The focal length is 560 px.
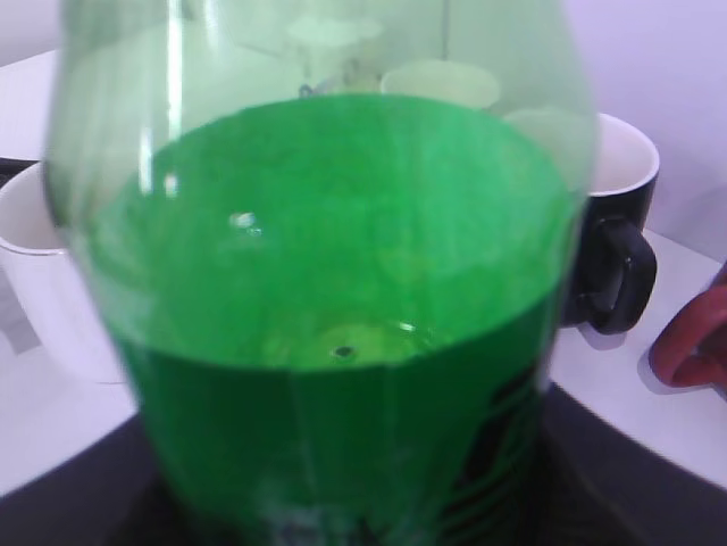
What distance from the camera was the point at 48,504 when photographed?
6.3 centimetres

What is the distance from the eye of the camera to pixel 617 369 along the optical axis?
27.5 centimetres

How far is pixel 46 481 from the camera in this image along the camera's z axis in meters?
0.07

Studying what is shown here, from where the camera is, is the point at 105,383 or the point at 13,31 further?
the point at 13,31

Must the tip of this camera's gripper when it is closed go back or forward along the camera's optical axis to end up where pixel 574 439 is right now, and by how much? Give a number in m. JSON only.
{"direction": "back", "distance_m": 0.045}

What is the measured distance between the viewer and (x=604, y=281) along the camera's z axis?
0.28 meters

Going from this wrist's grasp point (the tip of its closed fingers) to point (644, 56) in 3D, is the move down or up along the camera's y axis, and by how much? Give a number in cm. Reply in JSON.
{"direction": "up", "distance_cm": 13.8}

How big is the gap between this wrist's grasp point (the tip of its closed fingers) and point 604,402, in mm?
184

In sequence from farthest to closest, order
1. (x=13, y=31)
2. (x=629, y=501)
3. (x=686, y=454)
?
(x=13, y=31), (x=686, y=454), (x=629, y=501)

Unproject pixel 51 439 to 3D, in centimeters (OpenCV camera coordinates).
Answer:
(-13.5, 8.1, 24.2)

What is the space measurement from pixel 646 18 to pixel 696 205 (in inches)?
4.48

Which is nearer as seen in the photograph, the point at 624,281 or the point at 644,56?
the point at 624,281

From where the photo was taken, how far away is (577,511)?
60 mm

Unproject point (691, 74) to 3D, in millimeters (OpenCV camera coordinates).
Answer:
(179, -98, 309)

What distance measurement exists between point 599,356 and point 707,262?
0.12 metres

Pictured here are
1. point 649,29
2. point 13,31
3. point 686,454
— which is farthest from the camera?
point 13,31

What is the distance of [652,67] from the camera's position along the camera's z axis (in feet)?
1.06

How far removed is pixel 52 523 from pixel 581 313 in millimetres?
279

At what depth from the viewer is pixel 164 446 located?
0.249ft

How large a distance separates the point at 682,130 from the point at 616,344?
13.6 centimetres

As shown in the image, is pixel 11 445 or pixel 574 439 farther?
pixel 11 445

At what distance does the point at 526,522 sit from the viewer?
3.00 inches

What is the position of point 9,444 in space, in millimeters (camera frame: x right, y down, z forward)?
(-153, 83, 242)

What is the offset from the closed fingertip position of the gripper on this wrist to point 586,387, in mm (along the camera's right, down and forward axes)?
(106, 39, 147)

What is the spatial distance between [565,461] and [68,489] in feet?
0.20

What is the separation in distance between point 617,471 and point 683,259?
0.32 metres

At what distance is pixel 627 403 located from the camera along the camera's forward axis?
258 millimetres
